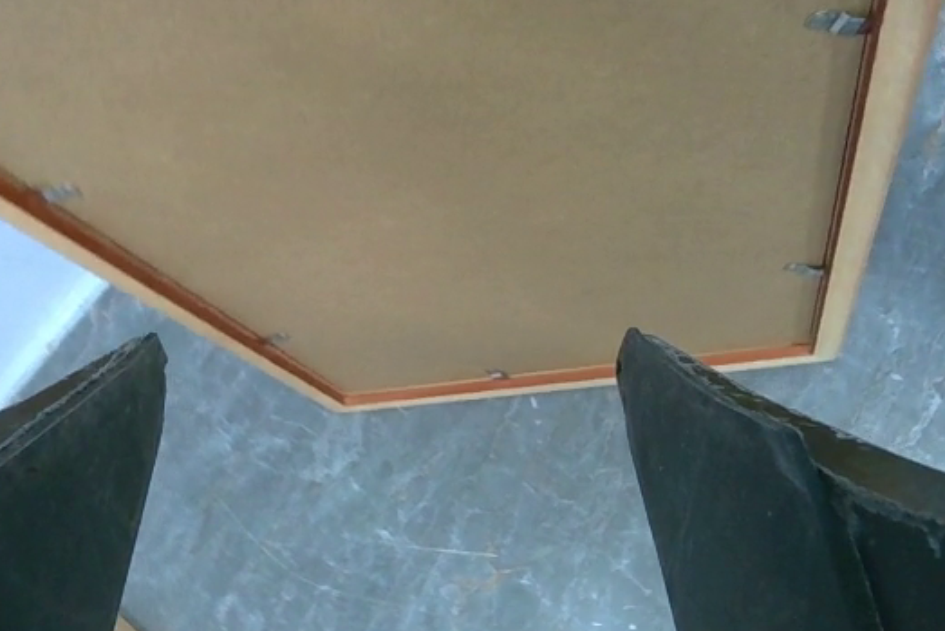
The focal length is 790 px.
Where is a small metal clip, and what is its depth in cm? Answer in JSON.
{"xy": [830, 22], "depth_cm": 22.4}
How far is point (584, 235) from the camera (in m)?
0.343
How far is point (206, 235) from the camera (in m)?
0.353
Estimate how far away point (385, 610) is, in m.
0.529
